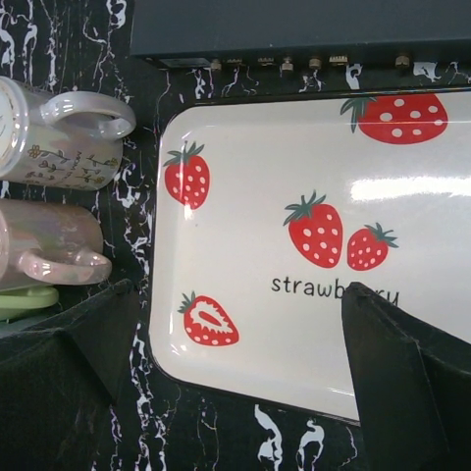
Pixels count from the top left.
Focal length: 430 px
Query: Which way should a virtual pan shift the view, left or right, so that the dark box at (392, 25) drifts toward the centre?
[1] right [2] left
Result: 1
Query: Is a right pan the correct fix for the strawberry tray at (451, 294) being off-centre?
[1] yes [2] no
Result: 1
